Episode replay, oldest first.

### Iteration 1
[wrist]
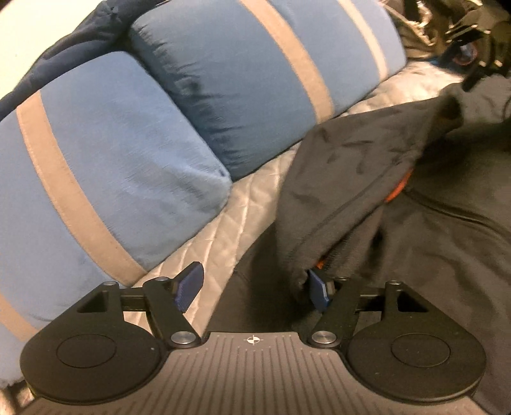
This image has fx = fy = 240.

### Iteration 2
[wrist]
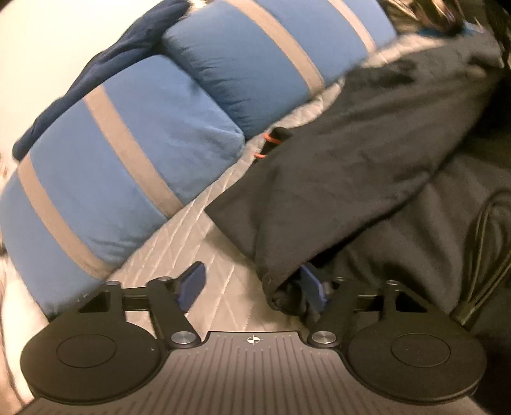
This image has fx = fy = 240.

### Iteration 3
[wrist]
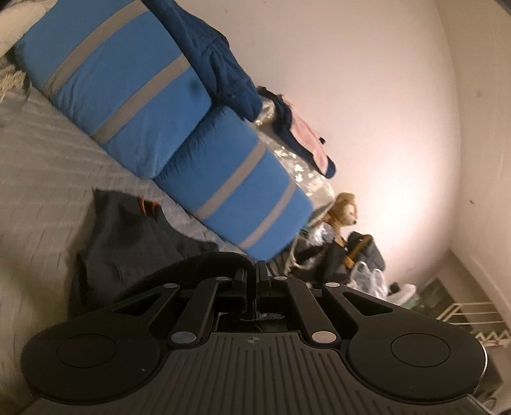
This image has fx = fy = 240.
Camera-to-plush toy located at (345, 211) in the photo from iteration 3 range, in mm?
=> 1207 mm, roughly.
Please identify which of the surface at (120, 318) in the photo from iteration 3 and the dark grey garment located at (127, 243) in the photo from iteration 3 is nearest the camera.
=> The surface at (120, 318) in the photo from iteration 3 is nearer.
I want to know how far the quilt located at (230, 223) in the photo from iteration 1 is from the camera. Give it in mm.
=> 291 mm, roughly.
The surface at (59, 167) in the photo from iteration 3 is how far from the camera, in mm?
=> 332 mm, roughly.
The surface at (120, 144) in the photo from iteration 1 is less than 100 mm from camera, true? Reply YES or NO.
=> NO
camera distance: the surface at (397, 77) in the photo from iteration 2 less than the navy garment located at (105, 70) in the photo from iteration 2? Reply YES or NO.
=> YES
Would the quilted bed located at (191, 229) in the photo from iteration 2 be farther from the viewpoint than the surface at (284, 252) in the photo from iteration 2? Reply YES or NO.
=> YES
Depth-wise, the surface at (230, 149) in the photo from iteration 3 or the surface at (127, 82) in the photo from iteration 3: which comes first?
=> The surface at (127, 82) in the photo from iteration 3.
